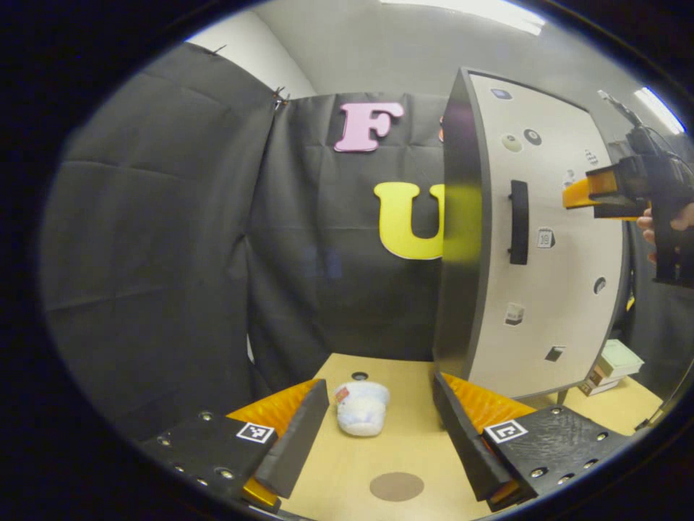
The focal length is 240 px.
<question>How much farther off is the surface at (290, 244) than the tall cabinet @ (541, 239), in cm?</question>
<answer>68.2 cm</answer>
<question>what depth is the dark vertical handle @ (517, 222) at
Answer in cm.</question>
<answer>33.8 cm</answer>
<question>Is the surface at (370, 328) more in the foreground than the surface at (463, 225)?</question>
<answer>no</answer>
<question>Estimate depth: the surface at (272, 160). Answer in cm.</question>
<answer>104.5 cm</answer>
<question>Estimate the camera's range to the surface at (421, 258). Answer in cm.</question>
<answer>94.0 cm</answer>
